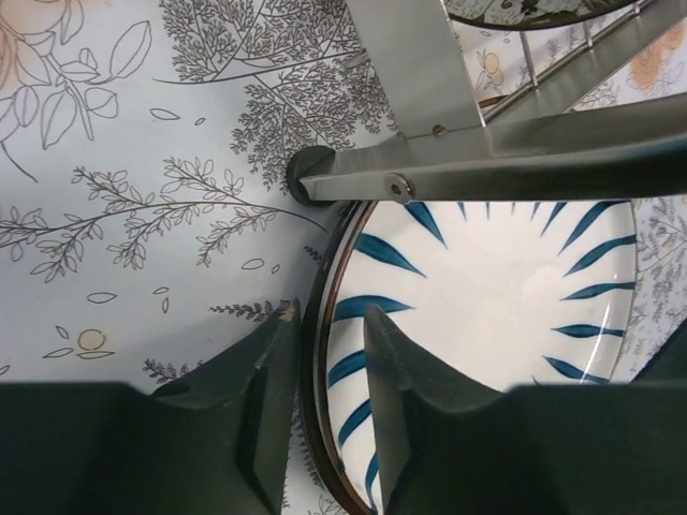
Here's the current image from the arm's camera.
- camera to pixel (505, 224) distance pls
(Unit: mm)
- about 211 mm
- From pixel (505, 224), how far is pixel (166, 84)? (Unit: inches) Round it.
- about 6 in
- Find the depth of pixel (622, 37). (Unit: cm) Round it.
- about 16 cm
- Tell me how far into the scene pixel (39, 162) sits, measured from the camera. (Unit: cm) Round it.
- about 12 cm
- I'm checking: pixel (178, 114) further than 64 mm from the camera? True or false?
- true
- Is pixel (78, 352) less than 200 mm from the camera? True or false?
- true
